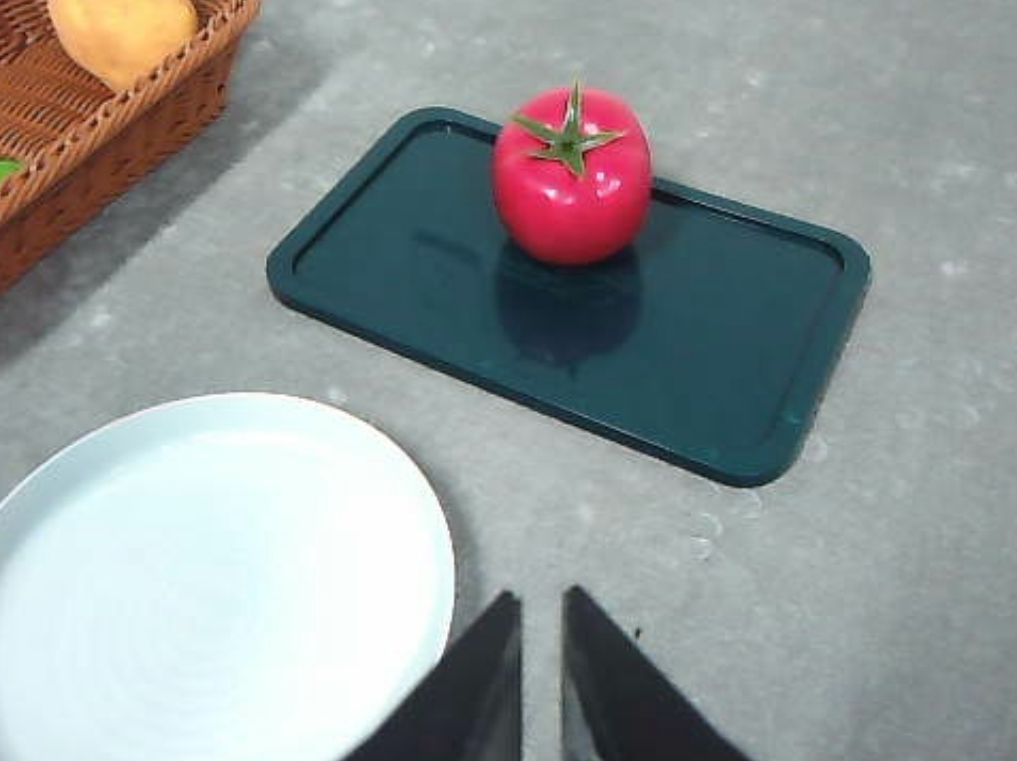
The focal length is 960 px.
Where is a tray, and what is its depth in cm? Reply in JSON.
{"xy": [734, 339], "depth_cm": 44.9}
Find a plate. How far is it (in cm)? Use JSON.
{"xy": [190, 619], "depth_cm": 36.0}
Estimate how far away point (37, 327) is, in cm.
45.6
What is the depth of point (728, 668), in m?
0.355
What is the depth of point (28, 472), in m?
0.406
